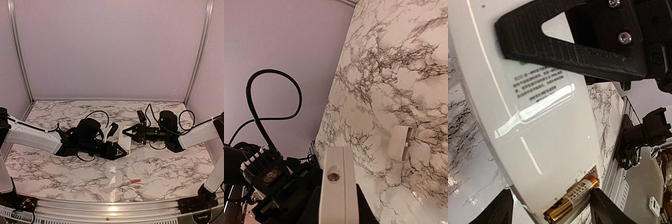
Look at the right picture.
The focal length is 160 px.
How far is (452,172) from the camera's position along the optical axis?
0.135 meters

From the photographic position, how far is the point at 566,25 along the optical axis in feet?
0.217

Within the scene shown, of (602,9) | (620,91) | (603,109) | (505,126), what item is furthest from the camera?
(620,91)

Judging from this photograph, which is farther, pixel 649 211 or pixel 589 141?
pixel 649 211

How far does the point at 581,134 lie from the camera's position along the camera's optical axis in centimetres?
7.6

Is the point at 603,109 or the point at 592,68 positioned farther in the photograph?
the point at 603,109

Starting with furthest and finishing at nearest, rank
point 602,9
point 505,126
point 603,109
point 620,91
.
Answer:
point 620,91
point 603,109
point 602,9
point 505,126

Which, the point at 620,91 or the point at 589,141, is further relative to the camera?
the point at 620,91

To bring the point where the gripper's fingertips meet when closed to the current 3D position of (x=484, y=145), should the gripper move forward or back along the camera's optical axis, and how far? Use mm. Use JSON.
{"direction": "forward", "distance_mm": 82}

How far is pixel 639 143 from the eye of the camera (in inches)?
15.90

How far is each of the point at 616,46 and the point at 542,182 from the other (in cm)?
7.8

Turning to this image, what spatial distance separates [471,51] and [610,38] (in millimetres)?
69

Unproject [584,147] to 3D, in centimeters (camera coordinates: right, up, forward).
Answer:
(1.2, -1.8, 7.9)

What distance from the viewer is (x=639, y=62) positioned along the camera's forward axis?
0.077 meters

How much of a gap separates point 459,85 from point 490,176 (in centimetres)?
12.3

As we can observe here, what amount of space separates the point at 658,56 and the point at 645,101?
588 mm

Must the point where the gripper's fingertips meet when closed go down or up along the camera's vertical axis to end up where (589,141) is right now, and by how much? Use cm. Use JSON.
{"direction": "up", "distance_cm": 4.0}

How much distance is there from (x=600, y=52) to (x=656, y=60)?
40 mm

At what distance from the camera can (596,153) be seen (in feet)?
0.285

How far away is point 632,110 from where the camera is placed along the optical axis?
600mm

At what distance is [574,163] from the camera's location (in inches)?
2.95

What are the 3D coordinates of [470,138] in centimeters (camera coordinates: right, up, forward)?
(-10.5, -3.2, 16.4)

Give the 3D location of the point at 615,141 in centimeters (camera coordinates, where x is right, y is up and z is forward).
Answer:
(15.3, -7.9, 40.8)

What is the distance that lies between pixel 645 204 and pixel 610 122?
13.32 inches

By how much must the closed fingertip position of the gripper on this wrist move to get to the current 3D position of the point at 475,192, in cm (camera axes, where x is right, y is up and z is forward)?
(-8.9, -3.6, 5.2)

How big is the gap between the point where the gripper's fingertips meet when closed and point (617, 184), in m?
0.316

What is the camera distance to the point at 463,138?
15.7 centimetres
